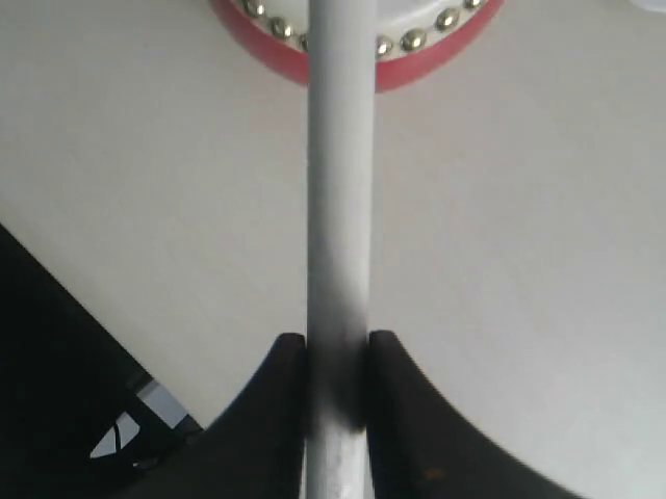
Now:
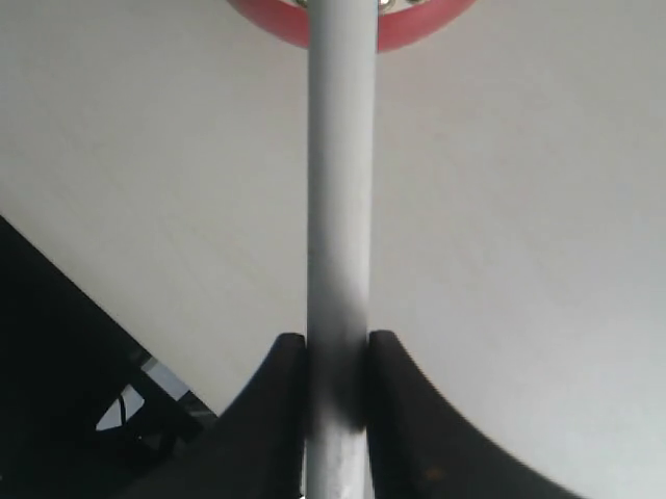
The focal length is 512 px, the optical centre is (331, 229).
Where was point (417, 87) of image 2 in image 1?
[412, 125]
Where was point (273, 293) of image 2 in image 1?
[271, 319]
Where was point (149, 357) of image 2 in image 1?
[149, 380]
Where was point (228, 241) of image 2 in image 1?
[230, 268]
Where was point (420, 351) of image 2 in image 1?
hidden
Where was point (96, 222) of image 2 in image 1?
[102, 248]
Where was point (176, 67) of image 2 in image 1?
[186, 102]
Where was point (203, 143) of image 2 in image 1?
[209, 174]
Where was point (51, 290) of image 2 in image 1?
[55, 314]
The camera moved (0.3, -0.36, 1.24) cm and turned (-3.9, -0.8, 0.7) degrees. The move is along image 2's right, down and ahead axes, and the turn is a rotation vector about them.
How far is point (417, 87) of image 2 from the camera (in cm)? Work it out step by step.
In image 1: (412, 125)
Lens distortion: small
With the camera's turn undone = (412, 125) rotated by (3.9, 0.8, -0.7) degrees = (419, 87)
Parallax in x = 419 − 417 = 2 px, too small to triangulate
Depth by eye ≈ 26.4 cm
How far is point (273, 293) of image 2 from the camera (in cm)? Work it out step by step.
In image 1: (271, 319)
Lens distortion: small
With the camera's turn undone = (271, 319) rotated by (3.9, 0.8, -0.7) degrees = (280, 284)
Parallax in y = 284 − 293 = -9 px, too small to triangulate
Depth by eye ≈ 29.0 cm
